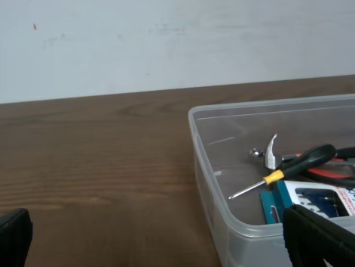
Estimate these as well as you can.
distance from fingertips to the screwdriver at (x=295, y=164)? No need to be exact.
0.28 metres, roughly.
